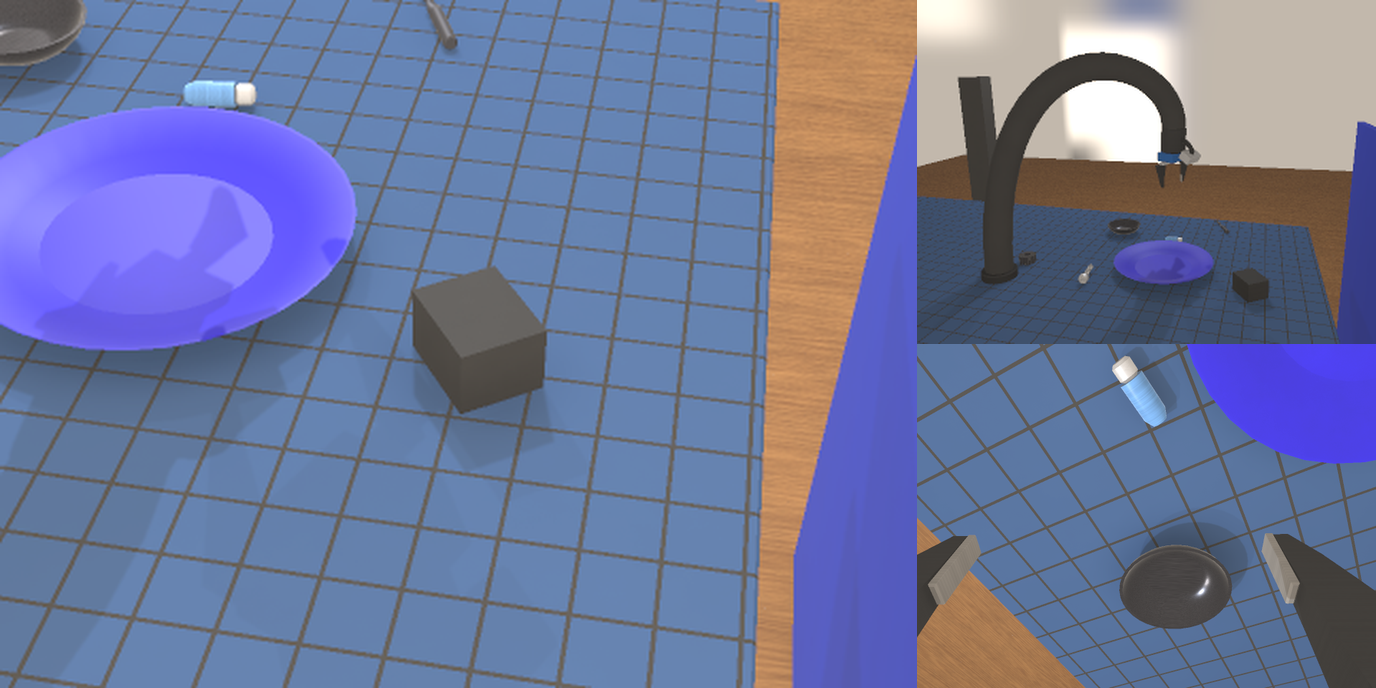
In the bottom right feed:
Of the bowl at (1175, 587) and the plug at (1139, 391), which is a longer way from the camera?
bowl
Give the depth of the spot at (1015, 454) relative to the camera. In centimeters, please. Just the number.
27.9
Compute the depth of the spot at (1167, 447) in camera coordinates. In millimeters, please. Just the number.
274
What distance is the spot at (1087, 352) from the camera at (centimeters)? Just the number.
23.7
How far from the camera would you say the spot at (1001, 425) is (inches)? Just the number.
10.5
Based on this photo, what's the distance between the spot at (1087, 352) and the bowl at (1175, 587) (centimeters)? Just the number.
23.1
